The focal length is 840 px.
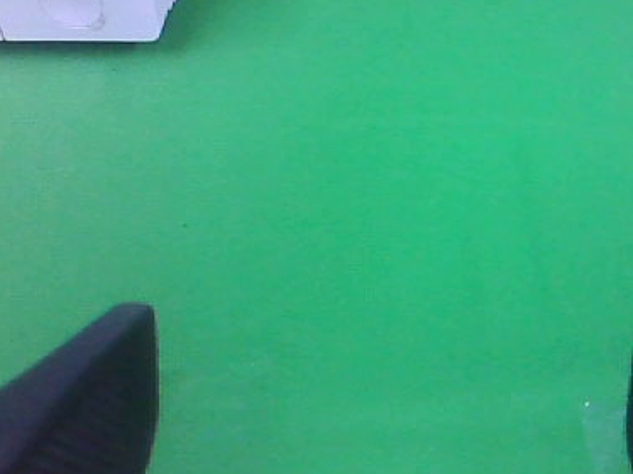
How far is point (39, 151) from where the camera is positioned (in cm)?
47.8

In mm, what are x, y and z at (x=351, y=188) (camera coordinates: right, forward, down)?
(18, 449, -25)

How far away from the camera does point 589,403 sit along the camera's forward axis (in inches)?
14.42

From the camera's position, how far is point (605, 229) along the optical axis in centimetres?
42.2

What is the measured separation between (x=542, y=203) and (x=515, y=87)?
90 millimetres

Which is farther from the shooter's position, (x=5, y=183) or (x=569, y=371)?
(x=5, y=183)

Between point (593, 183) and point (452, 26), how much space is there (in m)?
0.149

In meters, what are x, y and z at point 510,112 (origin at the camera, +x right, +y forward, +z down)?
(0.112, 0.477, -0.071)

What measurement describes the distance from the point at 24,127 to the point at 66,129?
23 mm

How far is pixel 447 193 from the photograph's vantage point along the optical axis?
0.443 m

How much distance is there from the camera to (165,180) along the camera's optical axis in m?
0.460

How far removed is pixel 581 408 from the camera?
36.6 centimetres

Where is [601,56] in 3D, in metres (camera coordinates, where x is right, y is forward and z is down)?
(0.176, 0.502, -0.111)

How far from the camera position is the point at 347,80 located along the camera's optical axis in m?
0.500

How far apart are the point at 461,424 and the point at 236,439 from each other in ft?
0.310

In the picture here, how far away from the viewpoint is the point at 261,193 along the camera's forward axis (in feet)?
1.478

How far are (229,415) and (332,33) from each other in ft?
0.845

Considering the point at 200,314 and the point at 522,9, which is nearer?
the point at 200,314

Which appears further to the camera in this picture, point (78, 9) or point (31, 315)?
point (78, 9)

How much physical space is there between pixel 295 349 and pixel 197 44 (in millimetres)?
224

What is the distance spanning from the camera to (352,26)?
1.739 feet
